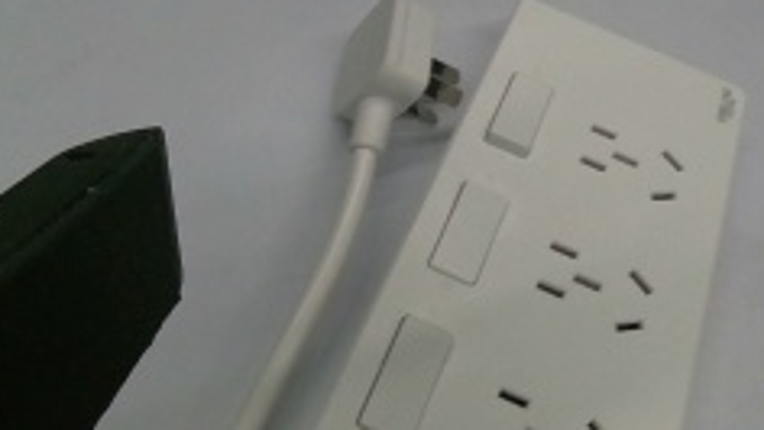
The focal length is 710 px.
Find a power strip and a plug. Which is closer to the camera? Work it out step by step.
Power strip: pixel (500, 425), depth ≈ 17.2 cm
Plug: pixel (396, 82), depth ≈ 21.1 cm
Comparison: 17.2 < 21.1
Closer: power strip
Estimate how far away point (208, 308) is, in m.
0.199
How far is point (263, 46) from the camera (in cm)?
24.6
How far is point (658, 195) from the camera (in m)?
0.215
